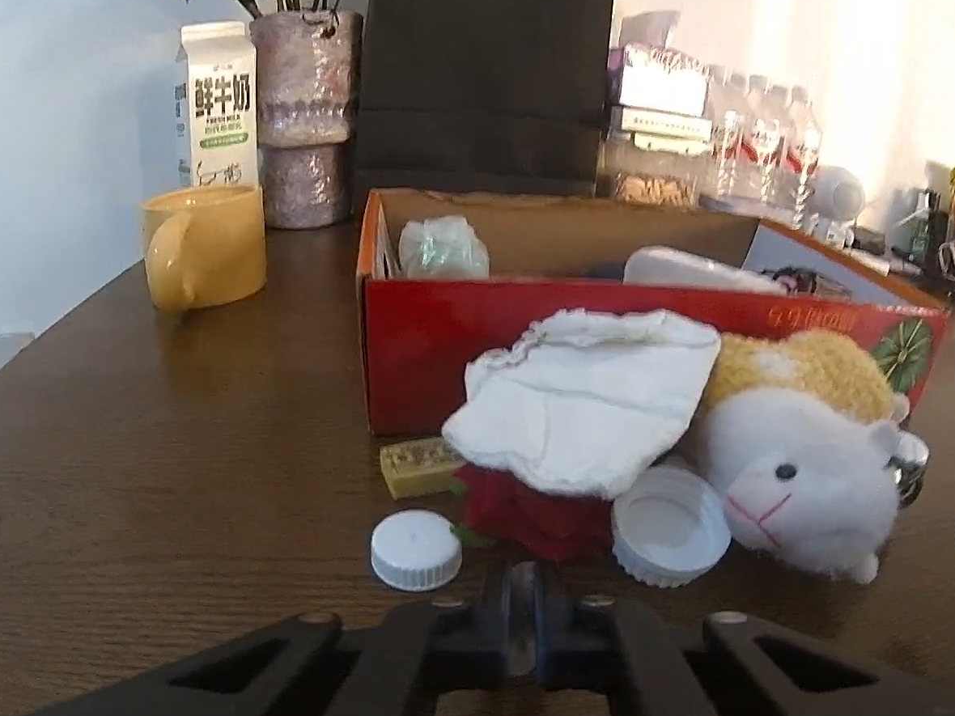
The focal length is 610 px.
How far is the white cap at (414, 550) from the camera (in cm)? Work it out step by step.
Real size: about 2.9 cm
Edge pixels: (371, 550), (460, 550)
Apparent size = 460 - 371 = 89 px
Depth = focal length * real size / apparent size = 610 * 2.9 / 89 = 19.9 cm
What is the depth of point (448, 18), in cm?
51.2
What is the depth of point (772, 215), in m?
0.629
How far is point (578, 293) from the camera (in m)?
0.239
